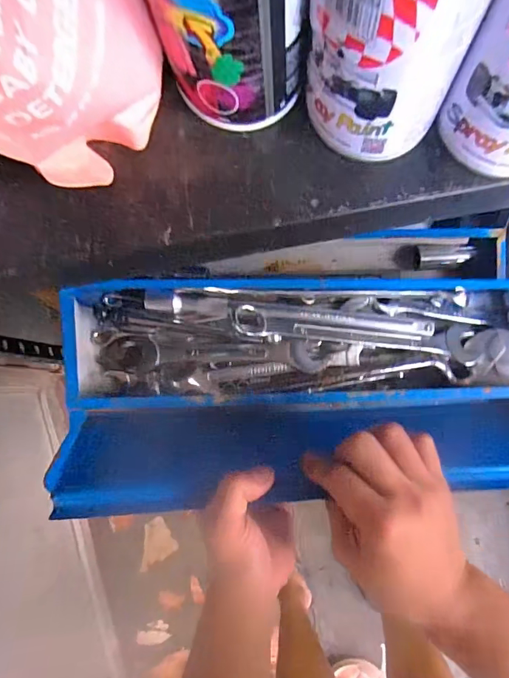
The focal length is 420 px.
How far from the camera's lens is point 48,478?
0.985 ft

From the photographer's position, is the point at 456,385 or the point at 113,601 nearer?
the point at 456,385

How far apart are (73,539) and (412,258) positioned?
0.92 meters

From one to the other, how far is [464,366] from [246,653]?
0.29m

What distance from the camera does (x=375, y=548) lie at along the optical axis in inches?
9.19

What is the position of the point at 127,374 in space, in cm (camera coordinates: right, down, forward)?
(-10.6, 3.5, 37.2)

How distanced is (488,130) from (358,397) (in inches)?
8.15

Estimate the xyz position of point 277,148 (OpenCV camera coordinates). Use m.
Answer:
(0.014, -0.092, 0.231)

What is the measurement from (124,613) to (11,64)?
1.14 meters

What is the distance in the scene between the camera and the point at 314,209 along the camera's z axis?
0.22 m

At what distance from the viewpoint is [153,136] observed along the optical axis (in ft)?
0.77

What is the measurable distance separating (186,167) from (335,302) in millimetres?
196

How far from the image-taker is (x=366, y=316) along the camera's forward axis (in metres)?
0.37

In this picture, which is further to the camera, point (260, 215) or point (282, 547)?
point (282, 547)

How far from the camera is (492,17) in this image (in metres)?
0.17

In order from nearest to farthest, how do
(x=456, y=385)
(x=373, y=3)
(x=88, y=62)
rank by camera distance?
(x=373, y=3), (x=88, y=62), (x=456, y=385)

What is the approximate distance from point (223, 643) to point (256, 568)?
0.206ft

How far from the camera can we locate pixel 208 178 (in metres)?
0.23

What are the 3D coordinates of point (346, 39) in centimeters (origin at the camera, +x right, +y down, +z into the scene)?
(3.4, -10.4, 16.7)

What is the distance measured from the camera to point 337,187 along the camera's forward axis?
22.3 cm

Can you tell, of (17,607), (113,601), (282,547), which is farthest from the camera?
(113,601)

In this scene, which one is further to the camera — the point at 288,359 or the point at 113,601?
the point at 113,601

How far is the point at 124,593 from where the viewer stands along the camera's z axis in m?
1.00
